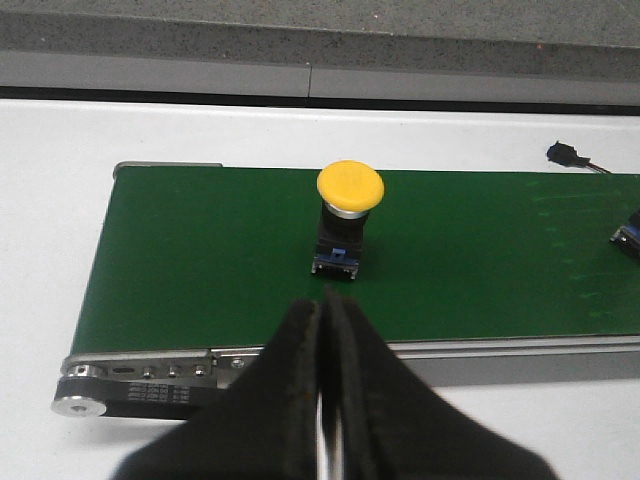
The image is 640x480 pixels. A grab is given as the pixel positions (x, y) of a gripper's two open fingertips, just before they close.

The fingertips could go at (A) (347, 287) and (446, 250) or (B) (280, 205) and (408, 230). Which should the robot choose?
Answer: B

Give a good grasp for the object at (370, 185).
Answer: [[297, 205], [392, 226]]

